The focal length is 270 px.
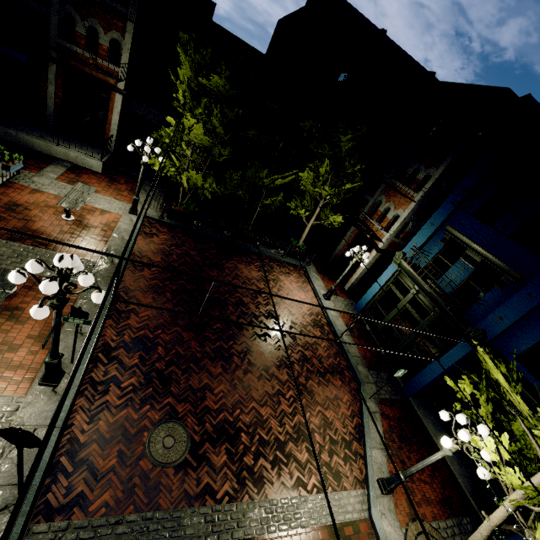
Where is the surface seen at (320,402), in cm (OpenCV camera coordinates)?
(177, 467, 954)

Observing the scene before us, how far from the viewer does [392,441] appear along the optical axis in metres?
9.48

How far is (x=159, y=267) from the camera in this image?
8.60 ft

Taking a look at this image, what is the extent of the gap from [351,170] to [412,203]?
3.77 m

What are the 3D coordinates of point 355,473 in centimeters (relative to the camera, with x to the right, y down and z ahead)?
(255, 608, 805)

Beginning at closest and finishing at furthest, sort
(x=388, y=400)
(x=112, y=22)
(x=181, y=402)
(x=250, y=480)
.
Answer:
(x=250, y=480) < (x=181, y=402) < (x=388, y=400) < (x=112, y=22)

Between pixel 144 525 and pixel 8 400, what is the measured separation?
3.80m

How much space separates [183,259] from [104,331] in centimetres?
503

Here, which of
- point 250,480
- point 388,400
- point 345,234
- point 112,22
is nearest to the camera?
point 250,480

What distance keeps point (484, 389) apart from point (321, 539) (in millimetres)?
5588

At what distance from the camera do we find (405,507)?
25.7 ft

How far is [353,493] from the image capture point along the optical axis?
7.57 metres

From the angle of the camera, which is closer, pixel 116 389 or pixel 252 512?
pixel 252 512

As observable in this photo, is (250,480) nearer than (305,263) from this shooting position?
Yes

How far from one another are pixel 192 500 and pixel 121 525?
1369 mm

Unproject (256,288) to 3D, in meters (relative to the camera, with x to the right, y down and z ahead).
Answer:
(-0.68, 0.89, 13.18)

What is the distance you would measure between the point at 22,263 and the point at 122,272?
7857mm

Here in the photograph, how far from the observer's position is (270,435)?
7777 mm

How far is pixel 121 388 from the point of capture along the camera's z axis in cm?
696

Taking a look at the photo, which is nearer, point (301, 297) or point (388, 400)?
point (388, 400)

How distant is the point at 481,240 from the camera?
11.0m

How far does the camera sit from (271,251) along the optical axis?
16672 millimetres

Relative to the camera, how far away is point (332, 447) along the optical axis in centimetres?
838
